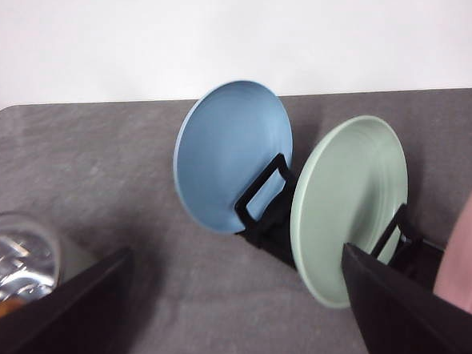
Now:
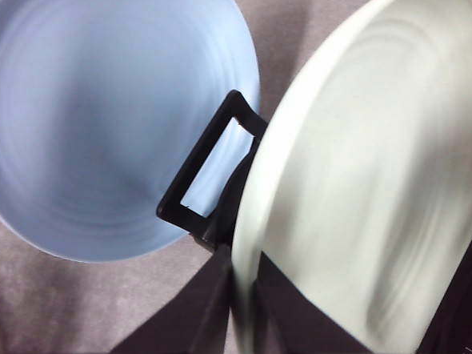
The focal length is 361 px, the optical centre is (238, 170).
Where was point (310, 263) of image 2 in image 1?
[318, 207]
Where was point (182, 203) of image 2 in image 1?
[246, 206]
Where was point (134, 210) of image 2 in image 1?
[218, 208]
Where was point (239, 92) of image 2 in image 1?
[282, 155]
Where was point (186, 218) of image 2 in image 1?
[246, 216]
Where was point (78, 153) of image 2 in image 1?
[203, 169]
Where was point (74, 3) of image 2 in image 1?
[222, 102]
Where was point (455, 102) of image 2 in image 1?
[383, 161]
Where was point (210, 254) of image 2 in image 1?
[253, 246]
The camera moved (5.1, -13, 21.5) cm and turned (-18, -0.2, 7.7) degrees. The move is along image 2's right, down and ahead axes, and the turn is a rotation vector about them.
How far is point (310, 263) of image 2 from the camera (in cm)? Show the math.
In image 1: (318, 207)
Lens distortion: small
Corrected for the turn = (318, 207) rotated by (18, 0.2, -7.7) degrees = (318, 81)
Parallax in y = 81 − 263 = -182 px
Pixels from centre = 81 − 170 = -89 px
Depth = (focal length × move down − pixels from centre × move ahead) ÷ parallax = (361 × (-13) − (-89) × 21.5) ÷ (-182) = (-4693 − (-1913.5)) ÷ (-182) = -2779.5 ÷ (-182) = 15.3 cm
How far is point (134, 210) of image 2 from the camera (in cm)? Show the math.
In image 1: (218, 208)
Lens distortion: small
Corrected for the turn = (218, 208) rotated by (18, 0.2, -7.7) degrees = (217, 96)
Parallax in y = 96 − 210 = -114 px
Pixels from centre = 96 − 170 = -74 px
Depth = (focal length × move down − pixels from centre × move ahead) ÷ parallax = (361 × (-13) − (-74) × 21.5) ÷ (-114) = (-4693 − (-1591)) ÷ (-114) = -3102 ÷ (-114) = 27.2 cm
